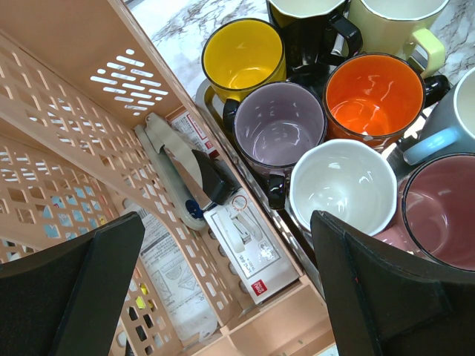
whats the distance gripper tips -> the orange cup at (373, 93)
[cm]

25.6 centimeters

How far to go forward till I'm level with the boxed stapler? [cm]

6.3 centimeters

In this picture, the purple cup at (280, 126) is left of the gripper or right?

right

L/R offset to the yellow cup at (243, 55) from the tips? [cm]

1.3 centimeters right

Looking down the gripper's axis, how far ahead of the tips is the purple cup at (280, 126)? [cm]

19.6 centimeters

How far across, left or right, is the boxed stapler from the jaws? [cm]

0.9 centimeters right

